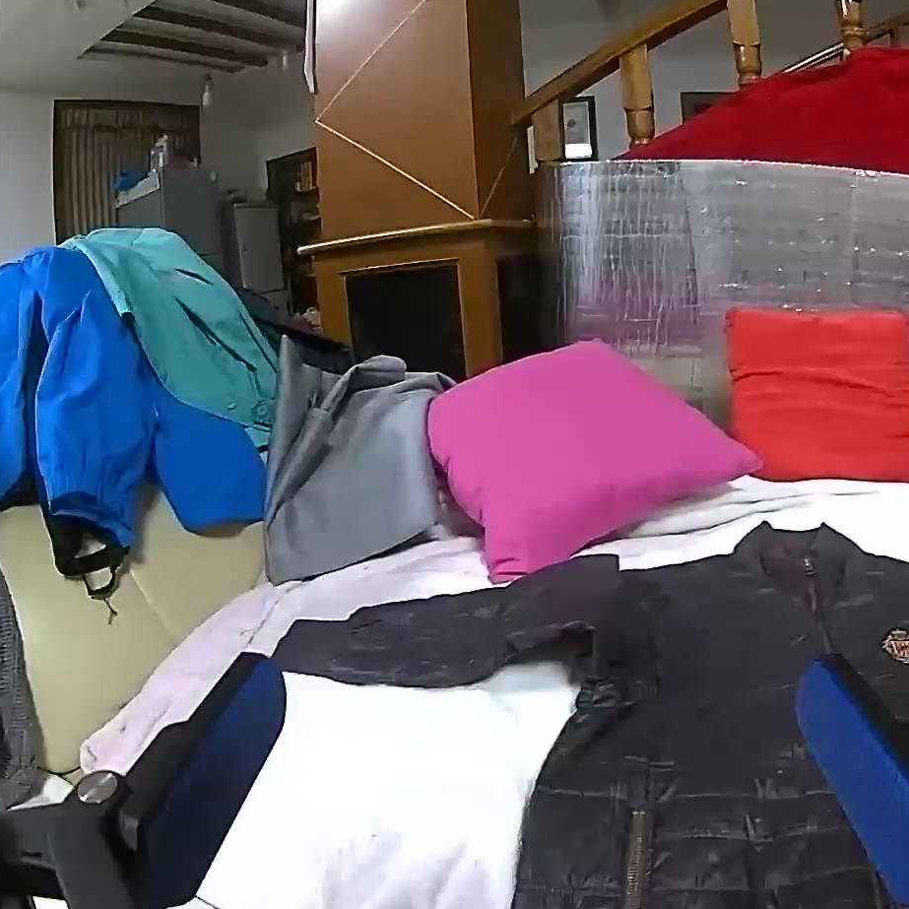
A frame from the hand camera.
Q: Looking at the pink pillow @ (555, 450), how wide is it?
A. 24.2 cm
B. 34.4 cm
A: B. 34.4 cm
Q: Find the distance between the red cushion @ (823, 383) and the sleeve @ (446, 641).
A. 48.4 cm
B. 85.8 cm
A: B. 85.8 cm
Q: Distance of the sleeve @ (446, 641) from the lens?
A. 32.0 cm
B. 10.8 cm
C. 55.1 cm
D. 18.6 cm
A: C. 55.1 cm
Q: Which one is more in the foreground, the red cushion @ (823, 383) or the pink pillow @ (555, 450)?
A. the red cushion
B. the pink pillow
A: B. the pink pillow
